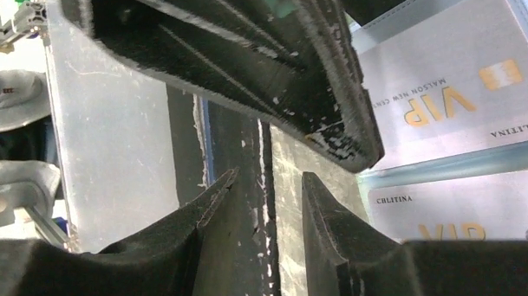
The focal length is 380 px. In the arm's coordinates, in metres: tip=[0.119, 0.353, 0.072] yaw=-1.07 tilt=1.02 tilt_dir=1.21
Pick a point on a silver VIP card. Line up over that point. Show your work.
Silver VIP card: at (465, 99)
Where the gripper would land: (358, 156)
Offset right in the picture ≈ 0.050 m
Offset up in the picture ≈ 0.032 m
Picture right, in the arm's axes = (cos(yaw), sin(yaw)) = (cos(-1.07), sin(-1.07)) = (0.480, -0.877)
Picture up, in the arm's axes = (-sin(yaw), cos(yaw)) = (0.877, 0.480)
Move = offset right × picture right + offset up × picture up = 0.050 × (0.480, -0.877) + 0.032 × (0.877, 0.480) = (0.052, -0.028) m
Target = tip + move = (0.119, 0.353) + (0.052, -0.028) = (0.171, 0.325) m
Distance to move = √(0.052² + (-0.028)²) = 0.059 m
Lined up before the move (within 0.02 m)? 0.059 ≥ 0.02, so no
